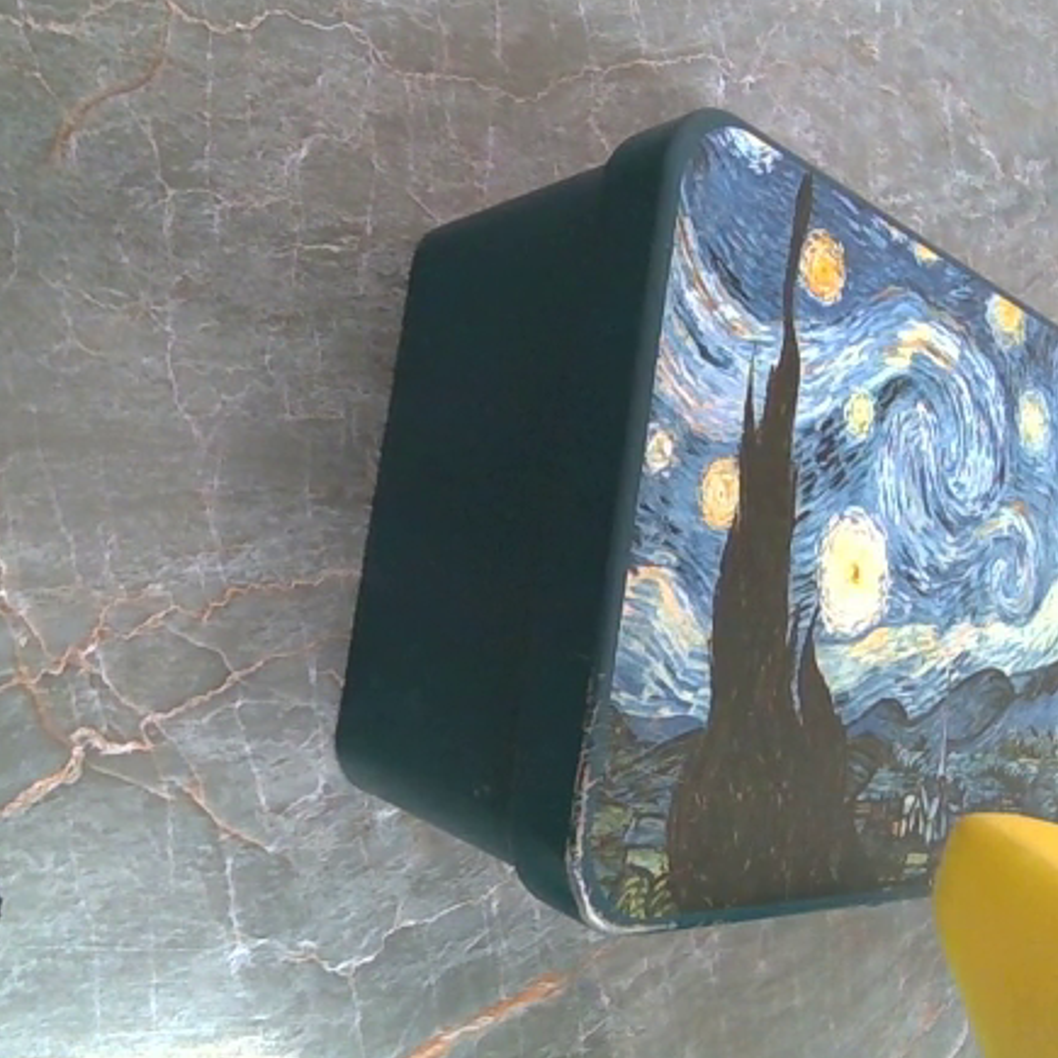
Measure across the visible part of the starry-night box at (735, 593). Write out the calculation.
Real size ≈ 12.6 cm
Endpoints: (686, 923), (801, 160)
Size in pixels = √((801 − 686)² + (923 − 160)²) = 772 px
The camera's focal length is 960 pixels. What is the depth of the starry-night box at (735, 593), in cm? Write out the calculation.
Distance = focal length × real size ÷ size in pixels = 960 × 12.6 ÷ 772 = 15.7 cm
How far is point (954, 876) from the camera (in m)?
0.091
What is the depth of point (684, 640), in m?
0.147
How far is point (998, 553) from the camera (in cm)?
20.4
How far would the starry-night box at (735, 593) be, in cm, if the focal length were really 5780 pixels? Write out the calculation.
Distance = focal length × real size ÷ size in pixels = 5780 × 12.6 ÷ 772 = 94.3 cm
